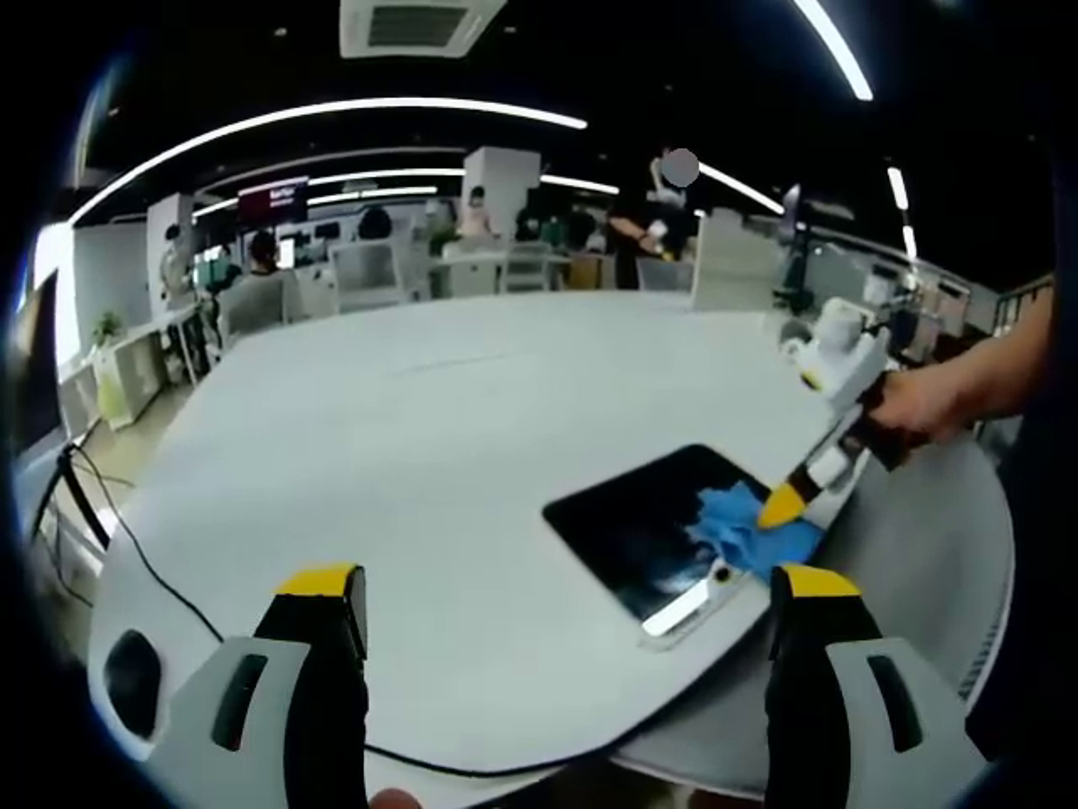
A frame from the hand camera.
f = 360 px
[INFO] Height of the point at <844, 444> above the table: 118 mm.
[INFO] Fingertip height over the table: 123 mm.
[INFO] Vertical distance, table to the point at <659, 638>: 0 mm.
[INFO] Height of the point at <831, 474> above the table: 96 mm.
